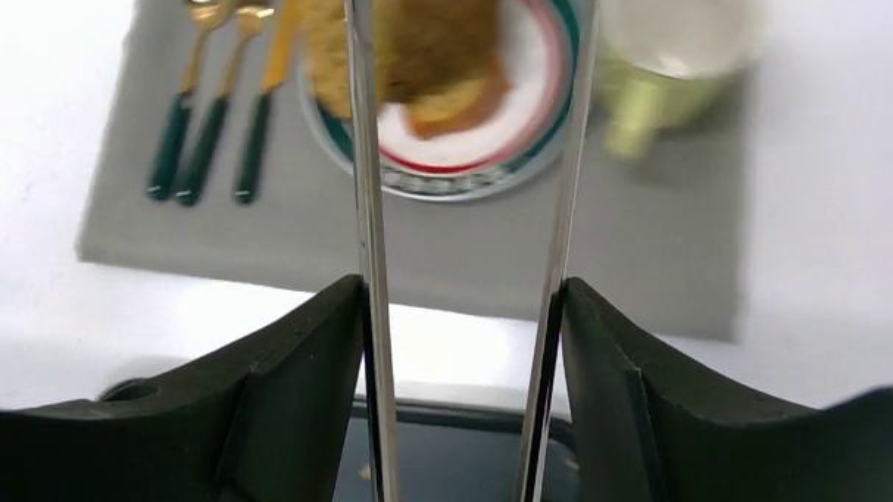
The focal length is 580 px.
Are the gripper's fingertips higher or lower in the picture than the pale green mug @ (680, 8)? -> lower
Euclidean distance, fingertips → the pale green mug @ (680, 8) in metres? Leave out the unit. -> 0.251
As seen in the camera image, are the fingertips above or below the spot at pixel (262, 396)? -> above
